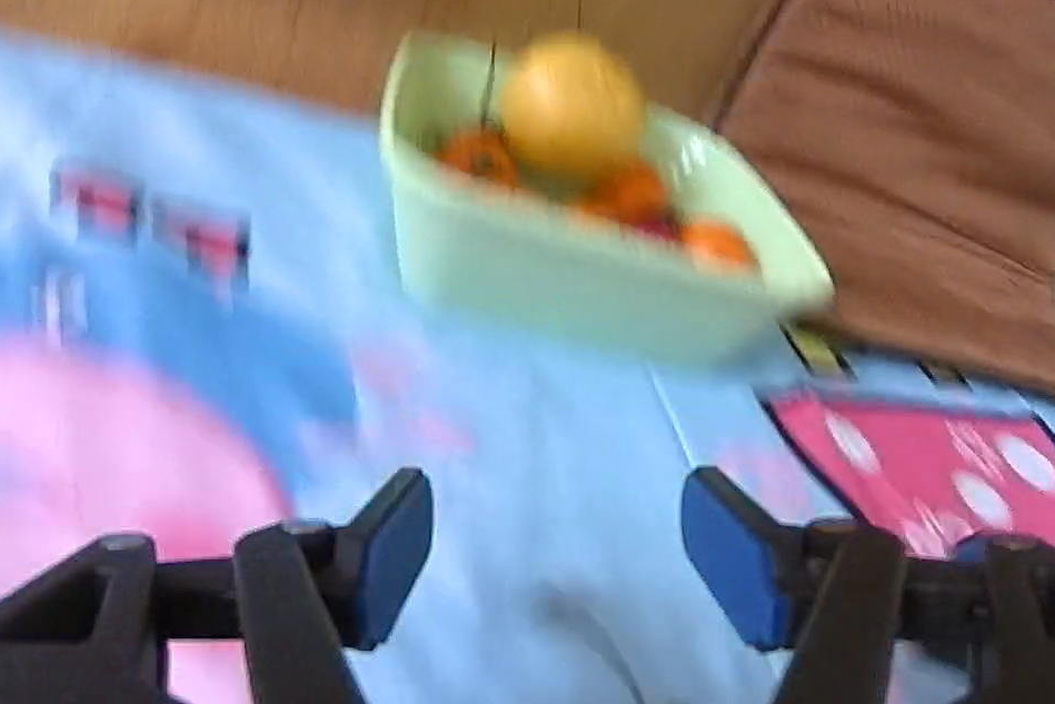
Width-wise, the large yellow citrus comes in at 6 centimetres.
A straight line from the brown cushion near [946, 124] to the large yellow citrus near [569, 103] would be 30 centimetres long.
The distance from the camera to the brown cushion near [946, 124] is 51 centimetres.
